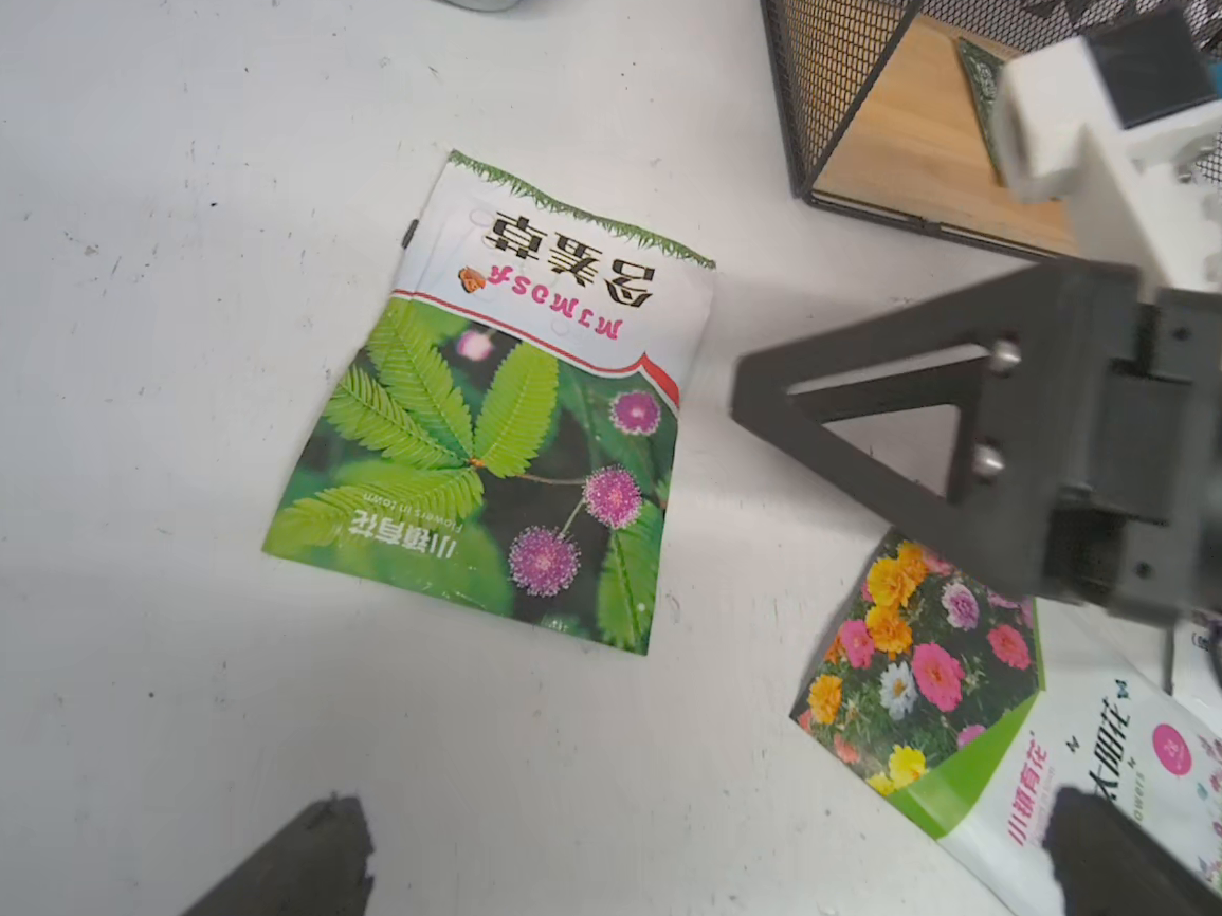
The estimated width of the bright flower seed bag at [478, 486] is 10 cm.
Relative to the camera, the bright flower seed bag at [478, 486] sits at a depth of 21 cm.
